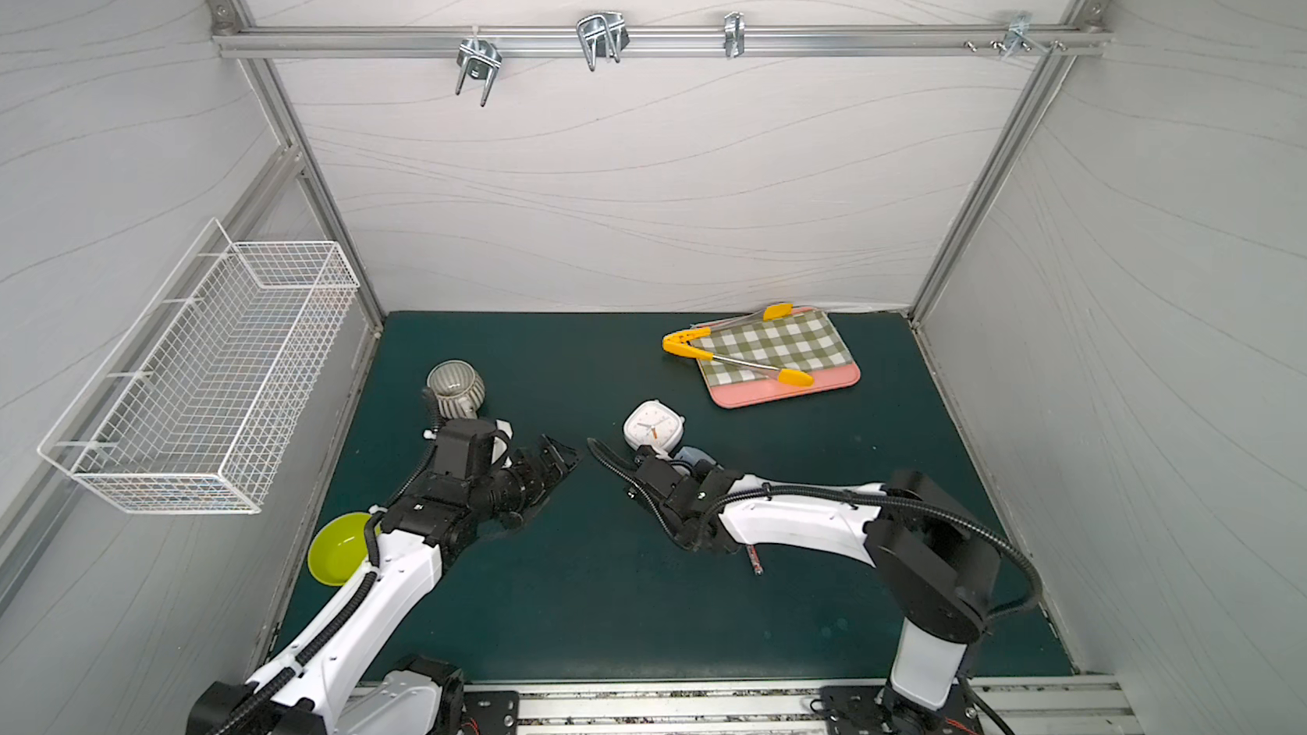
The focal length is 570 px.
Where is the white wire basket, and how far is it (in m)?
(204, 403), 0.696 m
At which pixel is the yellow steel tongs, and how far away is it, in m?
(680, 342), 1.157 m
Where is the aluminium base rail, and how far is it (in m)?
(1088, 715), 0.774 m
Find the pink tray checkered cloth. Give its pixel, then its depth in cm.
(754, 360), 115.8 cm
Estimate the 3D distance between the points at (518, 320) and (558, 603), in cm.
60.4
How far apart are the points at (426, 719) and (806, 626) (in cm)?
52.5
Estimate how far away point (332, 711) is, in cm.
42.8
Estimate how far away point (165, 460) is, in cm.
64.4
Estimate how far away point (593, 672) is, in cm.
79.3
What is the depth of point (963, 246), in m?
1.112
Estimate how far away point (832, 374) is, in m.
1.132
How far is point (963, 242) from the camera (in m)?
1.104
